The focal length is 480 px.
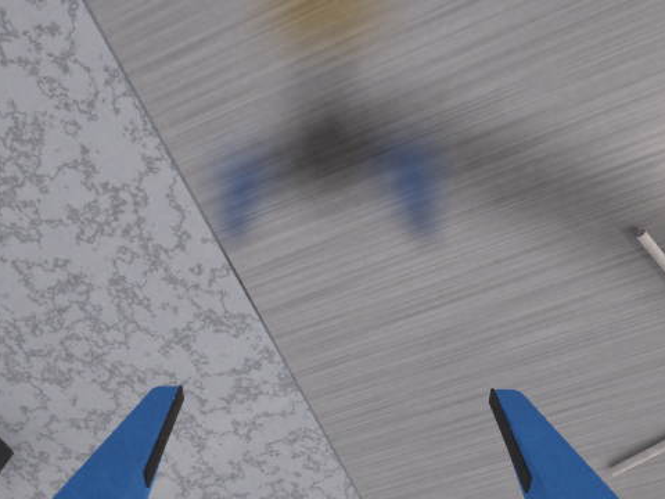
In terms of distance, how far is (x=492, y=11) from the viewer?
0.440 feet

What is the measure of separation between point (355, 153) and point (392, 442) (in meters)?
0.124

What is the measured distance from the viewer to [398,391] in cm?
19.1

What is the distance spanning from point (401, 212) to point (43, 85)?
104.6 centimetres

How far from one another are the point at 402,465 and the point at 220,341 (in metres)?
1.077

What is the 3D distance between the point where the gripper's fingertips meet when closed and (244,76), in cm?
9.3

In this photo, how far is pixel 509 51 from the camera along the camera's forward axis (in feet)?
0.454

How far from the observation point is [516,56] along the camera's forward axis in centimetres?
13.9

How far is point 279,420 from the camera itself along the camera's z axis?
1.346 m

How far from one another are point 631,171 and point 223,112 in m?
0.128

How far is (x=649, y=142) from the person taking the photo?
15.0cm

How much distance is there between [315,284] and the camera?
170 mm

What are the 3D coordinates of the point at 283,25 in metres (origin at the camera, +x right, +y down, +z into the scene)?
(-0.014, -0.062, 0.134)

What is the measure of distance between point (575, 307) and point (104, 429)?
4.809 feet

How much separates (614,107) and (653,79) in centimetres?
1.2

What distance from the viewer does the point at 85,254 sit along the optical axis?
1.116m

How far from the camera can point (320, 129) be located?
0.482 ft

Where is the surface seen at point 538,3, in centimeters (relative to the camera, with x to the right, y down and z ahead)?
(5.6, -6.7, 13.3)

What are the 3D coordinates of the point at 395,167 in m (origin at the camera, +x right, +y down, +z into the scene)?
(0.020, -0.026, 0.152)
